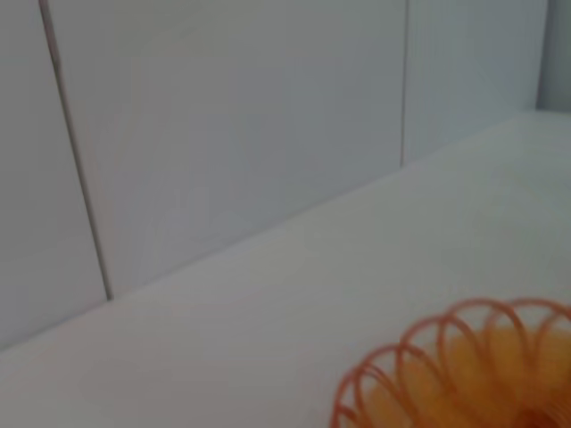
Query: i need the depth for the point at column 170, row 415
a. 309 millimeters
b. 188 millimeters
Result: a. 309 millimeters
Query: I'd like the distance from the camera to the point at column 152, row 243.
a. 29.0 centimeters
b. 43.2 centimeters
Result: b. 43.2 centimeters
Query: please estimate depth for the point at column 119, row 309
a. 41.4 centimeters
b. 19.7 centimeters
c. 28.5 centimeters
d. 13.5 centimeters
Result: a. 41.4 centimeters
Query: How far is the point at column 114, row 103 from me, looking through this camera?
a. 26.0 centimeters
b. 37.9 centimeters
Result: b. 37.9 centimeters
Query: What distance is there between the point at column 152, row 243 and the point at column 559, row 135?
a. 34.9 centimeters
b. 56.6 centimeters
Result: b. 56.6 centimeters
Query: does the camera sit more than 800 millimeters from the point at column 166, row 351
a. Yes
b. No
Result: b. No
